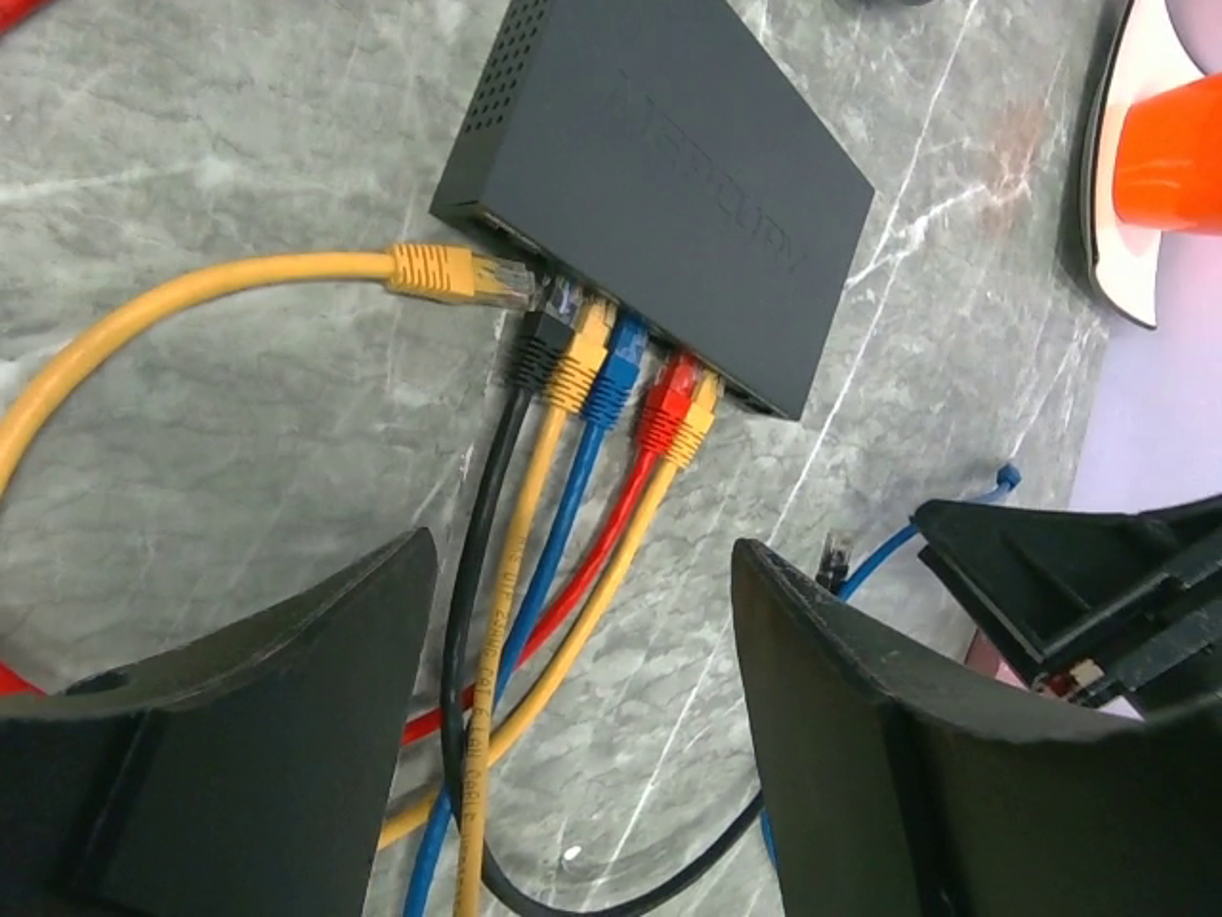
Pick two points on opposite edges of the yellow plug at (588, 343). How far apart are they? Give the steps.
Physical span ≈ 3.4 cm
Edges: (561, 407), (607, 302)
Apparent span = √((607 - 561)² + (407 - 302)²) = 115 px
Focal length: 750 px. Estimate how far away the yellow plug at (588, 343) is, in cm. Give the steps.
Distance from the camera = focal length × physical span / apparent span = 750 × 3.4 / 115 = 22.2 cm
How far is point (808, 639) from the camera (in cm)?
9.3
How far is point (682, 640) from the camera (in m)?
0.301
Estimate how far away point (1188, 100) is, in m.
0.515
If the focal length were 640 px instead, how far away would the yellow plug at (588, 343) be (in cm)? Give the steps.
Distance from the camera = focal length × physical span / apparent span = 640 × 3.4 / 115 = 18.9 cm
